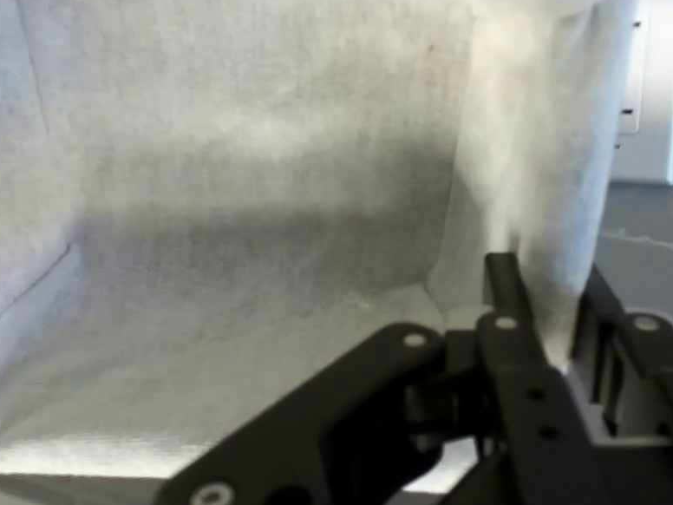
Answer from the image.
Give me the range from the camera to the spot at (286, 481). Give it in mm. 88 millimeters.
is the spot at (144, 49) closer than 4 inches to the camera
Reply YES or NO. NO.
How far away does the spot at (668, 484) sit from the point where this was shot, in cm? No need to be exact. The camera is 8 centimeters from the spot at (668, 484).
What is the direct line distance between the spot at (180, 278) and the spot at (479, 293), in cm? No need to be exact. Estimated: 10 centimeters.
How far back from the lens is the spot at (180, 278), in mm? That's 220 millimeters.
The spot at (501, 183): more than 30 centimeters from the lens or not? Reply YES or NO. NO.
